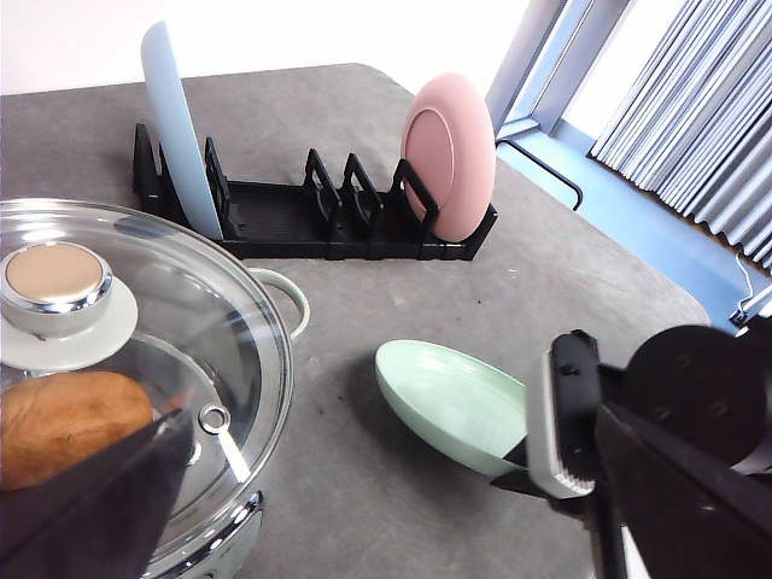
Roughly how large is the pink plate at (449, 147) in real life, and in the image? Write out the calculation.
Real size ≈ 17.4 cm
Edge pixels: (425, 85), (481, 220)
Size in the image = sqrt((481 - 425)^2 + (220 - 85)^2) = 146 px
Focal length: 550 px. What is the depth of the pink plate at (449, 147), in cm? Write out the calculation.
Depth = focal length * real size / size in the image = 550 * 17.4 / 146 = 65.5 cm
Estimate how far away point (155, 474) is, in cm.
10.1
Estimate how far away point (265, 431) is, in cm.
30.7
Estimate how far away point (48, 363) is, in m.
0.252
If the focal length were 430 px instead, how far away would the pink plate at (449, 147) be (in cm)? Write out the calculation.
Depth = focal length * real size / size in the image = 430 * 17.4 / 146 = 51.2 cm
